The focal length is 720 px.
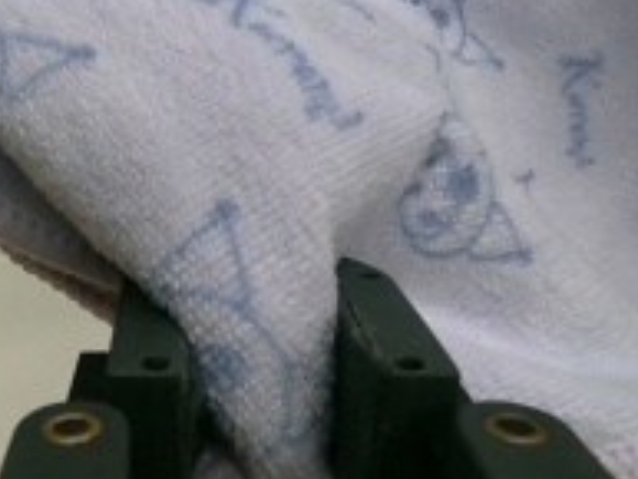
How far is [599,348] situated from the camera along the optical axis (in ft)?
0.414

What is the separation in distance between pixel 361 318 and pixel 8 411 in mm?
246

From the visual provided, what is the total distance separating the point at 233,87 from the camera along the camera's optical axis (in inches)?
3.56

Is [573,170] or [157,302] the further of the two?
[573,170]

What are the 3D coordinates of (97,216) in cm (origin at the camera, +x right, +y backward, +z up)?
(-2.7, -8.3, 0.3)

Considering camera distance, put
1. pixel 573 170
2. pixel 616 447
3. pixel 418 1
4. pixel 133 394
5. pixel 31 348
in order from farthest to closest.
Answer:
pixel 31 348, pixel 573 170, pixel 418 1, pixel 616 447, pixel 133 394

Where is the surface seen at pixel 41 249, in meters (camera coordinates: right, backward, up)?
(-0.037, -0.092, -0.001)

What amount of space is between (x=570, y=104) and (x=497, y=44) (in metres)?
0.022

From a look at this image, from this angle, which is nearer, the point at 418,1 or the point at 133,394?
the point at 133,394

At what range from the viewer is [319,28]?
10.4cm

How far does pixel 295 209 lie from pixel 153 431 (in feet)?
0.108

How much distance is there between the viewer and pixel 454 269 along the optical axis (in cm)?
12.2

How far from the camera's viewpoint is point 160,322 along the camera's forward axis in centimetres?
8.4

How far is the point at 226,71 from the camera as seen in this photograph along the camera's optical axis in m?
0.091

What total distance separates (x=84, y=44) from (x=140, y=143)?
1.4 cm

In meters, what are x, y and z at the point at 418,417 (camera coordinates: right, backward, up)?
(0.010, -0.078, -0.019)

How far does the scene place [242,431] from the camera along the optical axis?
3.38 inches

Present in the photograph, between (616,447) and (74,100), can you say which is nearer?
(74,100)

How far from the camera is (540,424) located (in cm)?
7.5

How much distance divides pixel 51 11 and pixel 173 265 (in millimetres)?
34

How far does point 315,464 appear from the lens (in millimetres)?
90

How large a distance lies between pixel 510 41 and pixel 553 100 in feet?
0.053

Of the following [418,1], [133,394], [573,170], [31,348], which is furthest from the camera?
[31,348]
